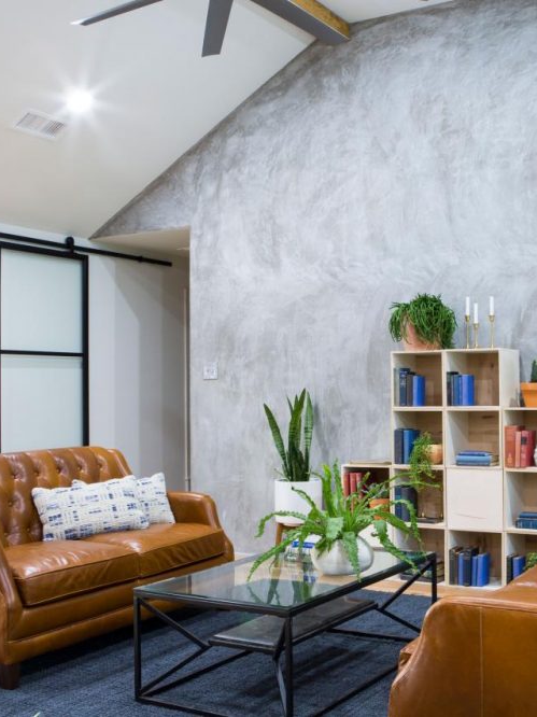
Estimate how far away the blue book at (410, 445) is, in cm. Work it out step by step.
Opposite edges: (408, 428), (408, 463)
Real size ~ 20.1 cm
Apparent size = 463 - 428 = 35 px
Focal length ~ 890 px
Distance = focal length * real size / apparent size = 890 * 20.1 / 35 = 511.1 cm
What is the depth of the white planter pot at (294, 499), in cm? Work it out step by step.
Opposite edges: (273, 501), (321, 501)
Real size ~ 29.2 cm
Apparent size = 321 - 273 = 48 px
Distance = focal length * real size / apparent size = 890 * 29.2 / 48 = 541.4 cm
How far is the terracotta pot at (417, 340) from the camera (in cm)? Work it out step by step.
Opposite edges: (407, 323), (440, 349)
Real size ~ 23.8 cm
Apparent size = sqrt((440 - 407)**2 + (349 - 323)**2) = 42 px
Distance = focal length * real size / apparent size = 890 * 23.8 / 42 = 504.3 cm
